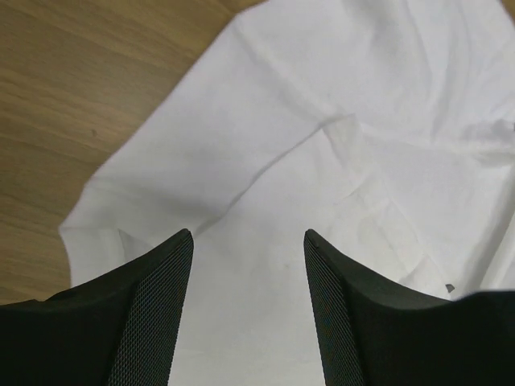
the white cloth located at column 351, row 120 camera range: 8.6 inches.
the white cloth located at column 351, row 120 left-right offset: 2.8 inches right.
